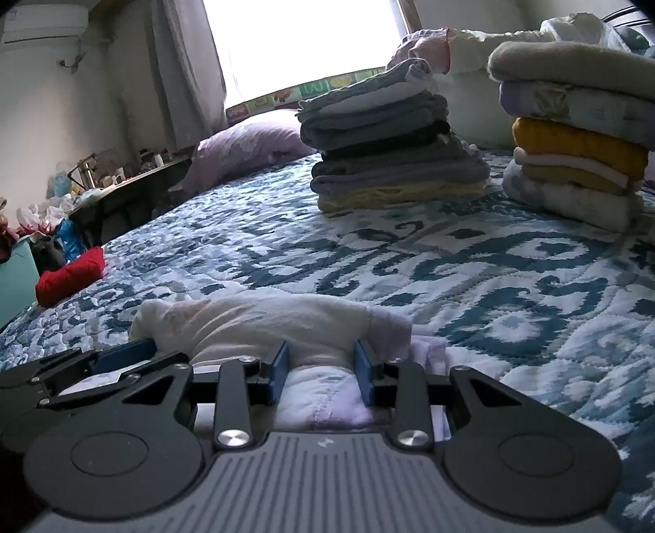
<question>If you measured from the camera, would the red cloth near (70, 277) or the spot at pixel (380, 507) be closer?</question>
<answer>The spot at pixel (380, 507).</answer>
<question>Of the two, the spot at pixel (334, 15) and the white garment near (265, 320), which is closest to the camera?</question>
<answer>The white garment near (265, 320).</answer>
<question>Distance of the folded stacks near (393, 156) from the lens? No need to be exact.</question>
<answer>44 cm.</answer>
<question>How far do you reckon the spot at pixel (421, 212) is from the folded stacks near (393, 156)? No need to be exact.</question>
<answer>11 cm.</answer>
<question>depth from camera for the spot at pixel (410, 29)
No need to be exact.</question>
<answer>129 cm.</answer>
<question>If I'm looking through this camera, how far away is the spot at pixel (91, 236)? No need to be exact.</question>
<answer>130 cm.</answer>
